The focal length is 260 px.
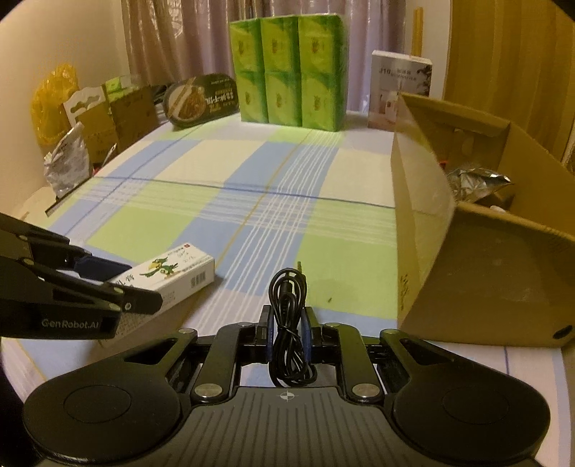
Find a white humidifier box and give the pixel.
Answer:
[395,90]

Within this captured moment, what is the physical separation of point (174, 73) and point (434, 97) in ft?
5.28

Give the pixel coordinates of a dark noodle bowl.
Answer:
[201,99]

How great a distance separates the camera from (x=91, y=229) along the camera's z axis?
1.078ft

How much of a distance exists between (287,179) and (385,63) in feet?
1.17

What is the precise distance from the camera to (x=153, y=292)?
180mm

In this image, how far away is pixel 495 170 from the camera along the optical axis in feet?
1.18

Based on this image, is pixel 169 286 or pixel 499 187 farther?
pixel 499 187

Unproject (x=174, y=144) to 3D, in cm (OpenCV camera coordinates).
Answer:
(-25.1, -23.5, 53.4)

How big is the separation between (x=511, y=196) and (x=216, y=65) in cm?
163.3

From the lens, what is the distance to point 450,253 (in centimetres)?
13.3

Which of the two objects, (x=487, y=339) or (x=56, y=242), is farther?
(x=487, y=339)

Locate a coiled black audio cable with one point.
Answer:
(288, 324)

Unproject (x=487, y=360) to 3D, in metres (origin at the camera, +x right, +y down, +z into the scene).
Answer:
(0.175, 0.097, 0.171)

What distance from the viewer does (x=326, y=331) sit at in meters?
0.10

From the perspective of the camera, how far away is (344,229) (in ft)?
1.00

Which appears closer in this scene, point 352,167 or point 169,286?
point 169,286

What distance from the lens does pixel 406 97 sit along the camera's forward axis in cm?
33.7

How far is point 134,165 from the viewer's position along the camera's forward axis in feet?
1.57

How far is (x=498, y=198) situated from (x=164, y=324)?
0.50 meters

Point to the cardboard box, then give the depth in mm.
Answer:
[477,252], 126 mm
